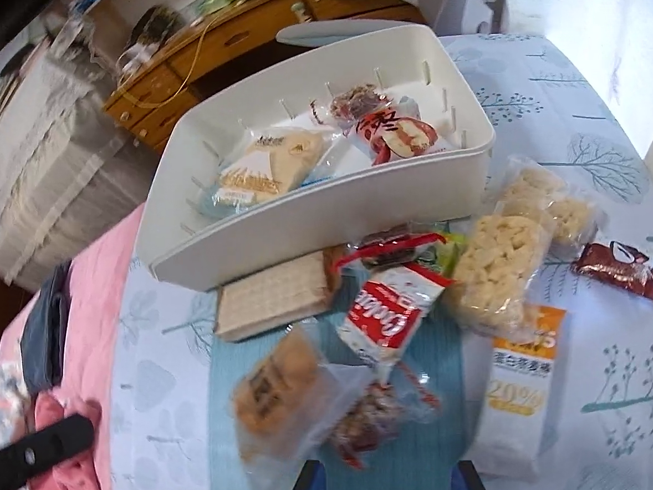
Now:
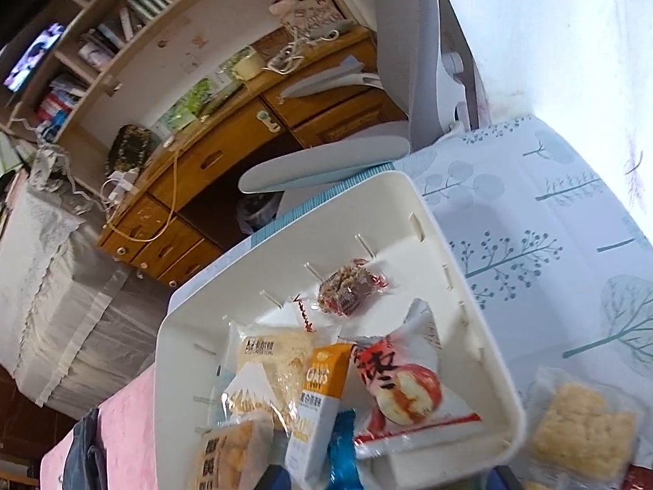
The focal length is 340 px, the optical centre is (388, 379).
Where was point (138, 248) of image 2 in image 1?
[142, 115]
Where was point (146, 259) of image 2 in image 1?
[146, 127]
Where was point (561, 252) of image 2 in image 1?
[541, 109]
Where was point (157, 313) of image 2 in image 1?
[143, 181]
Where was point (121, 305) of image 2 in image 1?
[111, 170]
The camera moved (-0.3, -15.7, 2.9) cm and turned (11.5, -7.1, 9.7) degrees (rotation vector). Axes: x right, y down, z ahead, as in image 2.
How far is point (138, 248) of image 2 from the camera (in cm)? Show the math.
Same point in image 1: (142, 115)
Lens distortion: too large to triangulate
Depth ≈ 97.2 cm
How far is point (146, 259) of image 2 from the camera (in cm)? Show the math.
Same point in image 1: (146, 127)
Lens distortion: too large to triangulate
Depth ≈ 103.6 cm
